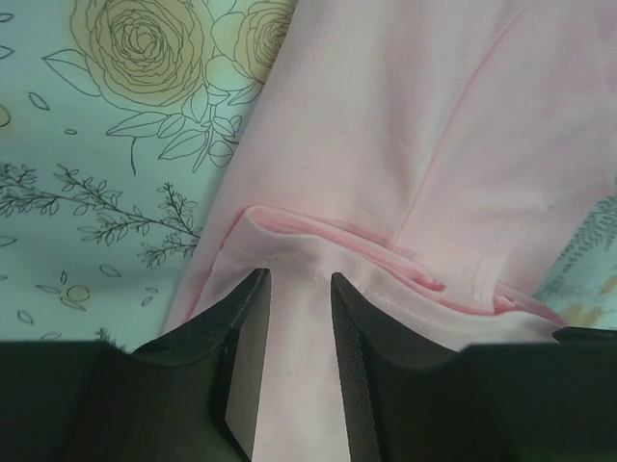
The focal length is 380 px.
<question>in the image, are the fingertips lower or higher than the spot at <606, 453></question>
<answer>higher</answer>
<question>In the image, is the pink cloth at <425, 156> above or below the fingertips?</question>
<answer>above</answer>
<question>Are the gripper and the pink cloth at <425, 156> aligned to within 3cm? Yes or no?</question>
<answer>no</answer>
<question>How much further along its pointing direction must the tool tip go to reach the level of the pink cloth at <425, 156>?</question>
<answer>5.4cm</answer>
